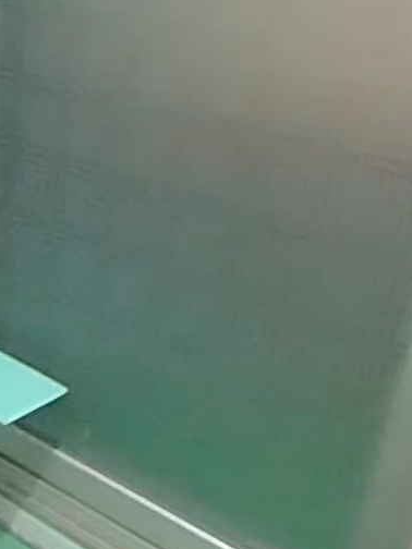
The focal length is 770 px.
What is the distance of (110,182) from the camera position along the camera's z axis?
818 millimetres

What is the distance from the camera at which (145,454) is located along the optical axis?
87.5cm

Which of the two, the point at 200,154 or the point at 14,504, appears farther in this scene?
the point at 14,504

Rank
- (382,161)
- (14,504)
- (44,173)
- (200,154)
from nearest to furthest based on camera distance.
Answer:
1. (382,161)
2. (200,154)
3. (44,173)
4. (14,504)

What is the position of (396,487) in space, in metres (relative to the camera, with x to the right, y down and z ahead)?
(0.174, 0.197, 0.734)

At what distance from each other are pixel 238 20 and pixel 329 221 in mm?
202

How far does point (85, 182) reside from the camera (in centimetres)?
83.1

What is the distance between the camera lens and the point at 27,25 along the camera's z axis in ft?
2.631

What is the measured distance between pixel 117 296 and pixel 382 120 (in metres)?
0.339

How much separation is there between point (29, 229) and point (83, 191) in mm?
91

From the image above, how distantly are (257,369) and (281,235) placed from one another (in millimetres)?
143

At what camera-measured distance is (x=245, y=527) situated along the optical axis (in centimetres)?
82.6

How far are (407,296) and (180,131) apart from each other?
26.5 cm

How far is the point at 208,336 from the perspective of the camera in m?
0.803

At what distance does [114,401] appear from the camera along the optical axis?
887 mm

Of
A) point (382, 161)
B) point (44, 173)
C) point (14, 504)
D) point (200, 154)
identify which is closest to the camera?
point (382, 161)

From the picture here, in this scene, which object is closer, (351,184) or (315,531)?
(351,184)

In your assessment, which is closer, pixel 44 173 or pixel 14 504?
pixel 44 173

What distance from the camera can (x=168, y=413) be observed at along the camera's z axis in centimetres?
84.6

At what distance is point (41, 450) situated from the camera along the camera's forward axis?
954mm

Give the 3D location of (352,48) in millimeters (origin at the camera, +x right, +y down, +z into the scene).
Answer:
(123, -191, 666)

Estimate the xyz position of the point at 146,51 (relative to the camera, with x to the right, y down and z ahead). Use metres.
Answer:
(-0.059, -0.218, 0.753)

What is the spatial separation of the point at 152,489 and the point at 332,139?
0.445m
